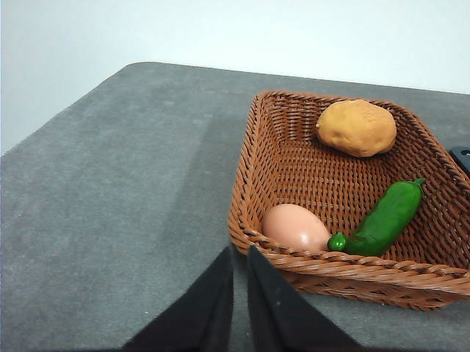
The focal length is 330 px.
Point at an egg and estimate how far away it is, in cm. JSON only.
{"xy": [294, 228], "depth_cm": 23.9}
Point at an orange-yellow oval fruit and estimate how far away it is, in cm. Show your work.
Pixel: (356, 128)
Endpoints: (322, 113), (394, 143)
Apparent span = sqrt((394 - 322)^2 + (143 - 113)^2) = 78 px
Real span: about 9.0 cm
Distance = focal length * real span / apparent span = 330 * 9.0 / 78 = 38.1 cm
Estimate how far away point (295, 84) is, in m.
0.665
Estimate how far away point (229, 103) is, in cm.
55.5
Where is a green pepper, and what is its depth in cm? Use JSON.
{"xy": [385, 218], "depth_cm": 26.9}
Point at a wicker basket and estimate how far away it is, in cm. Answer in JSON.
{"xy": [253, 147], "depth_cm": 30.4}
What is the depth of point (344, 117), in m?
0.369
